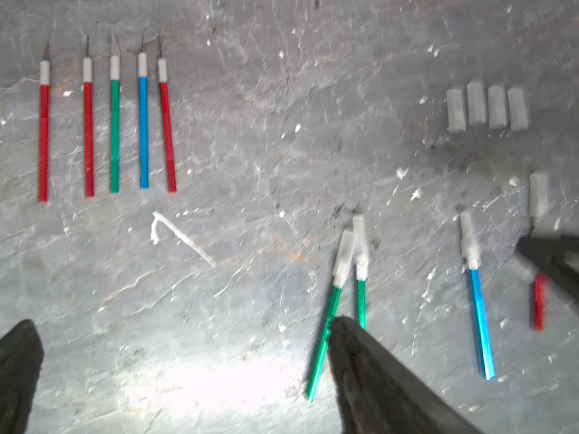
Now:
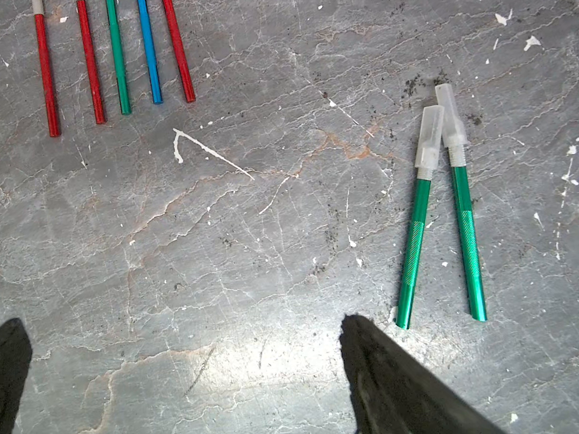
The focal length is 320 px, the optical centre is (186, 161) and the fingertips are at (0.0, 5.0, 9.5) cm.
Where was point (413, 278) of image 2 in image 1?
[321, 360]
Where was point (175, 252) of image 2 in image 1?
[139, 322]
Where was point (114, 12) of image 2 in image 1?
[117, 99]
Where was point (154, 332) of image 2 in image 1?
[109, 393]
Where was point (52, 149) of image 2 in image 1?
[37, 212]
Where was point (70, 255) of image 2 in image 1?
[39, 315]
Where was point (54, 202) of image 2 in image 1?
[31, 263]
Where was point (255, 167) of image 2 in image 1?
[216, 257]
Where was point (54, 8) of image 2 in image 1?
[60, 81]
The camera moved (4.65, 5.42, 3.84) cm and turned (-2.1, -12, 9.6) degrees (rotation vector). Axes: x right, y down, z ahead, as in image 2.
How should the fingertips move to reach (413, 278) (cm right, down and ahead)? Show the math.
Match in image 1: (321, 360)
Lens distortion: small, but non-square pixels can throw off triangulation
Depth ≈ 21.1 cm
Right of the camera ≈ 15.0 cm
Down from the camera ≈ 7.2 cm
Offset = (right, down, depth) − fingertips = (15.0, 7.2, 21.1) − (0.0, 5.0, 9.5) = (15.0, 2.2, 11.6) cm
Is that point where the fingertips would close? no
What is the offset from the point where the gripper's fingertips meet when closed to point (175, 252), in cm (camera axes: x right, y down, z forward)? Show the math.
Match in image 1: (139, 322)
Lens distortion: small
With the camera's turn undone = (139, 322) rotated by (2.1, 12, -9.6) degrees = (232, 307)
Disparity in x = 232 − 175 = 57 px
Pixels from centre = 232 − 186 = 46 px
Depth = (focal length × move right − pixels from centre × move ahead) ÷ disparity = (320 × 4.65 − 46 × 3.84) ÷ 57 = (1488 − 176.64) ÷ 57 = 1311.36 ÷ 57 = 23.0 cm
Right of the camera ≈ -0.8 cm
Down from the camera ≈ 6.1 cm
Offset = (right, down, depth) − fingertips = (-0.8, 6.1, 23.0) − (0.0, 5.0, 9.5) = (-0.8, 1.1, 13.5) cm
Is that point where the fingertips would close? no
